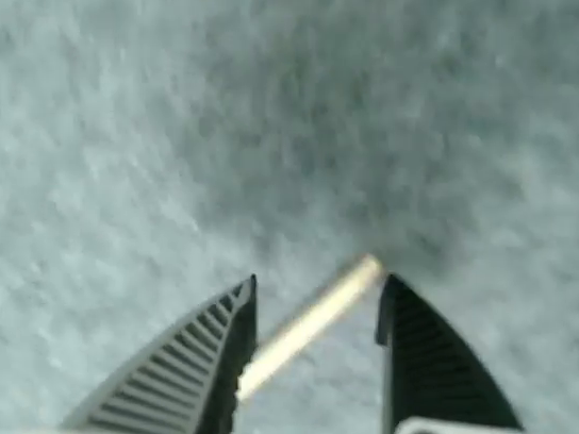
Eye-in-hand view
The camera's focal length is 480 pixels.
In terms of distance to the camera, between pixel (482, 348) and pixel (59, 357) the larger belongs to pixel (59, 357).
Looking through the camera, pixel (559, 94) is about 12.9 cm away.
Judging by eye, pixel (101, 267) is 17.4 cm from the camera.
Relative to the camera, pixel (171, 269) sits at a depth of 16.9 cm.
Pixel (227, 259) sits 16.4 cm from the camera.
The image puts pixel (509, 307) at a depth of 14.5 cm.
